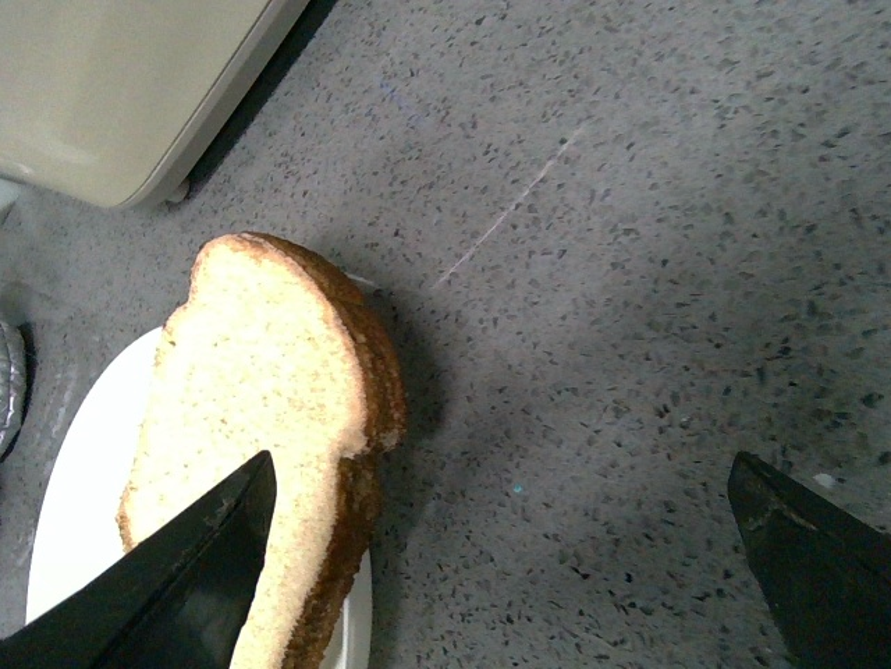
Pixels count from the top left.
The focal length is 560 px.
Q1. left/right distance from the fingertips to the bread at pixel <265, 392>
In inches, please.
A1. left: 2.2

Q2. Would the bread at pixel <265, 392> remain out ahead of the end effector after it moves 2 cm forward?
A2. yes

